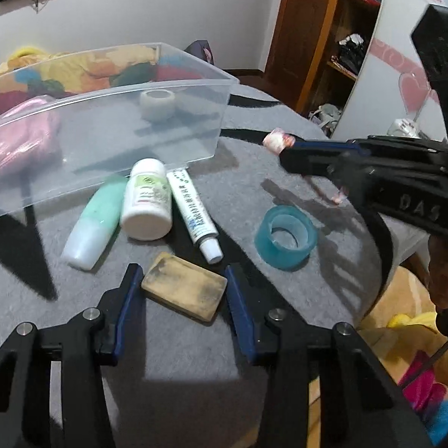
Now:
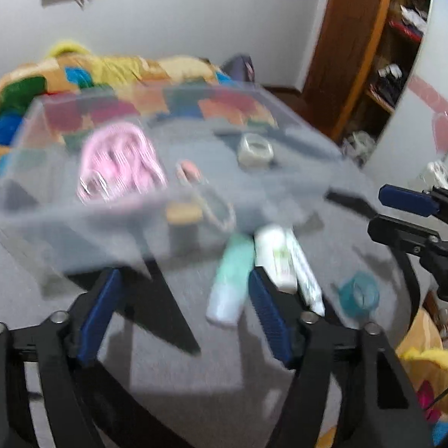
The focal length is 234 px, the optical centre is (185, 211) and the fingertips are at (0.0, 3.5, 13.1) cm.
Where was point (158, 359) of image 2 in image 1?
[19, 305]
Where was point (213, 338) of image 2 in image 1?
[72, 282]
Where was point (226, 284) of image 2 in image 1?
[86, 221]
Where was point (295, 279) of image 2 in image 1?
[169, 211]
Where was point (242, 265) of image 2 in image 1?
[108, 201]
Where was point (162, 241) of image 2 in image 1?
[44, 189]
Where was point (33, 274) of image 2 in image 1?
out of view
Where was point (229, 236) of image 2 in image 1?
[109, 177]
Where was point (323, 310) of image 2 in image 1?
[216, 252]
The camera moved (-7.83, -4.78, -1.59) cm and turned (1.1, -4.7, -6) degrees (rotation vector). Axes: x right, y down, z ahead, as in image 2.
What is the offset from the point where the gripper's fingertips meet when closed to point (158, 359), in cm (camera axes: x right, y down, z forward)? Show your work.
Match in image 1: (19, 305)
Lens distortion: too large to triangulate
Estimated depth ≈ 12.7 cm
Right of the camera ≈ -1.7 cm
Down from the camera ≈ 9.5 cm
From the fingertips = (right, down, depth) - fingertips = (-1.7, 9.5, 12.7) - (0.0, 3.5, 13.1) = (-1.7, 6.0, -0.4) cm
Is that point where the fingertips would close? no
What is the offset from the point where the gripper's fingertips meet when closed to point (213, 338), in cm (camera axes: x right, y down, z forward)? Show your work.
Match in image 1: (72, 282)
Lens distortion: too large to triangulate
Estimated depth ≈ 13.9 cm
Right of the camera ≈ 1.9 cm
Down from the camera ≈ 8.5 cm
From the fingertips = (right, down, depth) - fingertips = (1.9, 8.5, 13.9) - (0.0, 3.5, 13.1) = (1.9, 5.0, 0.8) cm
Is that point where the fingertips would close? no
